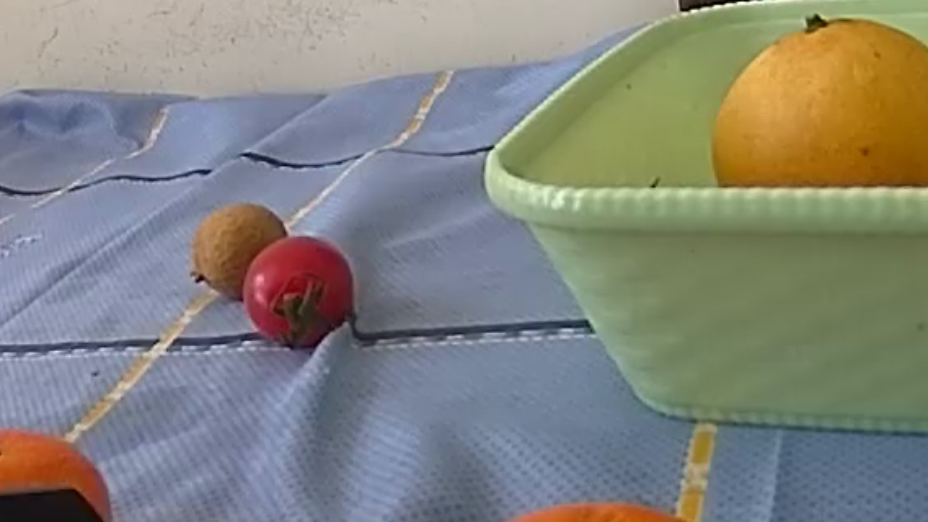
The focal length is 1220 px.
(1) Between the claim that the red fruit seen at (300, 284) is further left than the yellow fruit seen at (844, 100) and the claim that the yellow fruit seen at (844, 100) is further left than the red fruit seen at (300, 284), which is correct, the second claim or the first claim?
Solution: the first claim
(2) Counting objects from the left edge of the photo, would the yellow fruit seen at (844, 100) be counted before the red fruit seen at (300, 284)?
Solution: no
